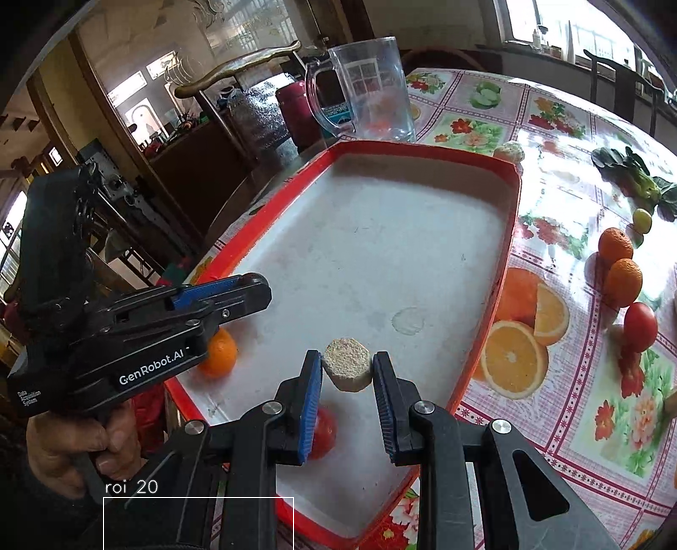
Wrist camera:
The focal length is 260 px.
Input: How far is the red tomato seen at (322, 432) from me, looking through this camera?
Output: ~11.1 cm
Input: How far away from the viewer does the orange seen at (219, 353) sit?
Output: ~14.7 cm
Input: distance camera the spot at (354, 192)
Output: ~23.1 cm
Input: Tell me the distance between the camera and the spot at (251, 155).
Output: ~58.1 cm
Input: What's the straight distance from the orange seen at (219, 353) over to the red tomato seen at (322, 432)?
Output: ~8.2 cm
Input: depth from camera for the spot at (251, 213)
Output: ~23.5 cm
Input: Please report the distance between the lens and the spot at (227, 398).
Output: ~15.0 cm
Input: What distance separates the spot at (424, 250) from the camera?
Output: ~17.5 cm
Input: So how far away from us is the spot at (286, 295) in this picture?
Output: ~18.5 cm
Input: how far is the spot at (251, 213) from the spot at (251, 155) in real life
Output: ~46.8 cm
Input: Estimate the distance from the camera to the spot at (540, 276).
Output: ~13.9 cm
